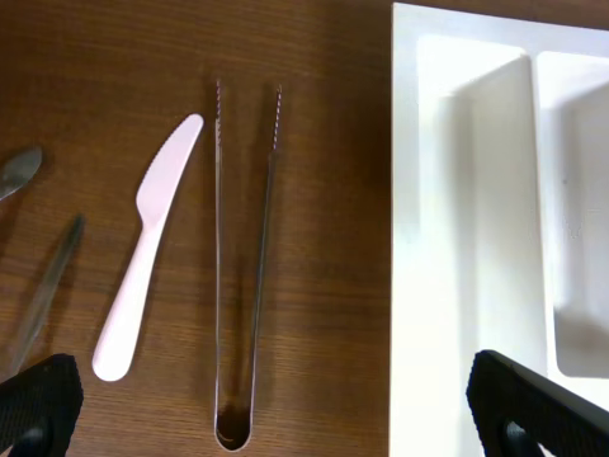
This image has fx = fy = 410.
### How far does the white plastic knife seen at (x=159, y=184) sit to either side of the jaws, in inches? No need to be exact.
left by 3 in

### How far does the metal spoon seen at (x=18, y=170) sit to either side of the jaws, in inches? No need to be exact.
left by 6 in

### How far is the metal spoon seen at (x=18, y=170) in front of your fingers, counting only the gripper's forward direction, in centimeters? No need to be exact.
17 cm

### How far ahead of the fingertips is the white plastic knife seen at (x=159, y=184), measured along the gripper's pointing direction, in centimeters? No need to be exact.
18 cm

